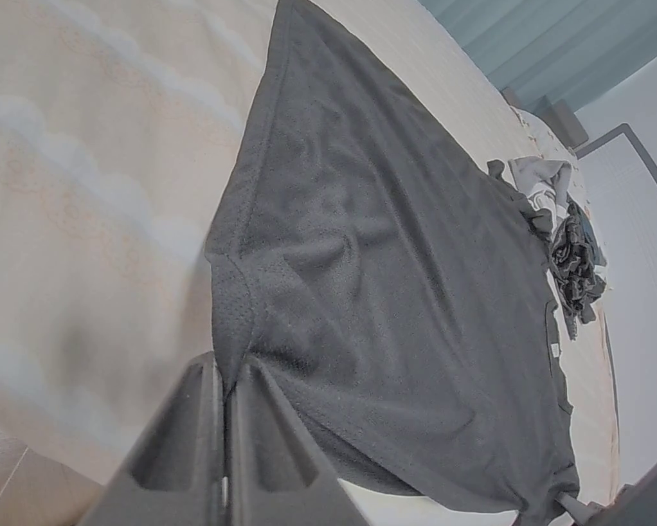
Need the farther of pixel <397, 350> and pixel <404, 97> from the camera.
Pixel <404, 97>
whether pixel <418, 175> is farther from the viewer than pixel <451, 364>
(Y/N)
Y
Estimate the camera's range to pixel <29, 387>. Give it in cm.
Around 8 cm
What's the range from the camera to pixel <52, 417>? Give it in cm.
Around 9 cm
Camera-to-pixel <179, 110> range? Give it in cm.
Around 15 cm
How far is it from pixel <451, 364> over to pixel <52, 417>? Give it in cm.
Around 23 cm
